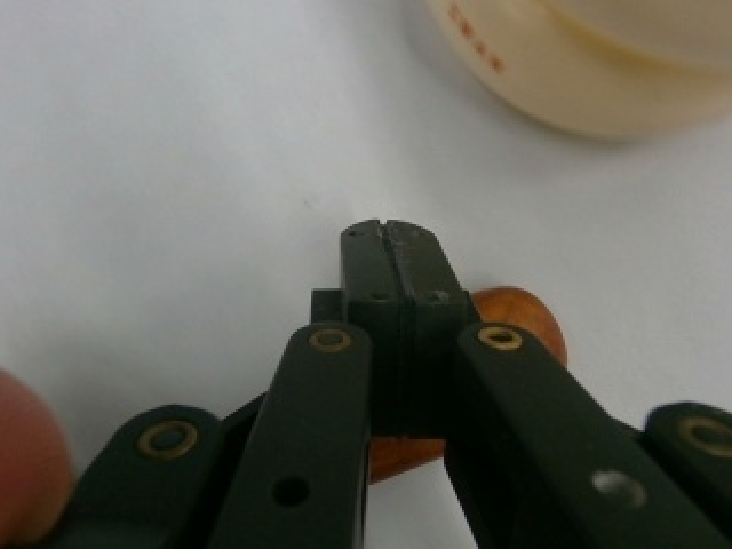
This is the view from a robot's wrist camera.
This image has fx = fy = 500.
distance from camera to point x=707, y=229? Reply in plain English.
0.136 m, roughly.
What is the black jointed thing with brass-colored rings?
A robotic gripper
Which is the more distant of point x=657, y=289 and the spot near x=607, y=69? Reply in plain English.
Point x=657, y=289 lies farther out.
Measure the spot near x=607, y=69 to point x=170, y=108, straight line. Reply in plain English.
It comes to 0.101 m.
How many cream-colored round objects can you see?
There is one cream-colored round object.
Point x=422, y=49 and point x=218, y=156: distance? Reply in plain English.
Estimated: 0.060 m.
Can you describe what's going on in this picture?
A black robotic gripper with its jaws closed reaches over a plain white surface. A shiny orange-brown object lies partly hidden behind it, and a pale rounded item with reddish markings sits near the top right. Something reddish and rounded also peeks in at the left edge.
